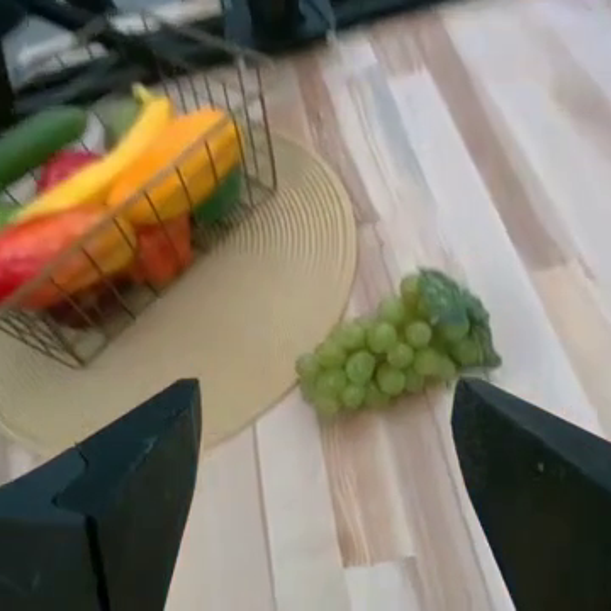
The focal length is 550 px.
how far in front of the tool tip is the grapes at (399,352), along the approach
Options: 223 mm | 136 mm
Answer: 223 mm
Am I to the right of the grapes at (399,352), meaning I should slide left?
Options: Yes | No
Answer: No
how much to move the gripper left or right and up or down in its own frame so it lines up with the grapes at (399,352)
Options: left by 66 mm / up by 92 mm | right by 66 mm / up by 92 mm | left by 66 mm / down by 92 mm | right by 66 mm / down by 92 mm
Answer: right by 66 mm / down by 92 mm
